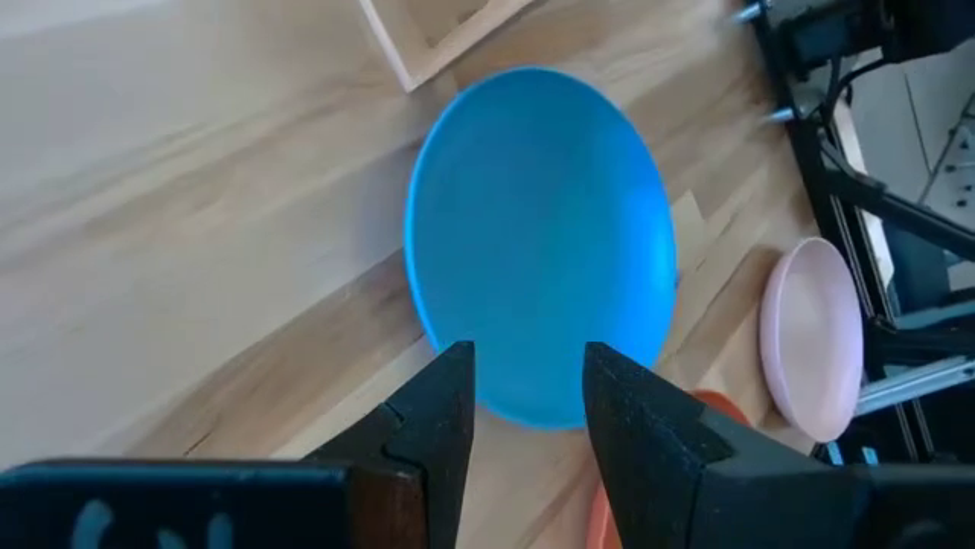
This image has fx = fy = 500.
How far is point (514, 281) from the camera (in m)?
0.286
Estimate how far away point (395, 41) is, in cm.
25.0
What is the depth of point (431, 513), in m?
0.061
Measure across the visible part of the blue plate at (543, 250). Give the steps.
Real size ≈ 19.4 cm
Edge pixels: (540, 69), (540, 427)
Apparent size = 427 - 69 = 358 px
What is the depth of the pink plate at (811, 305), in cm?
50.8
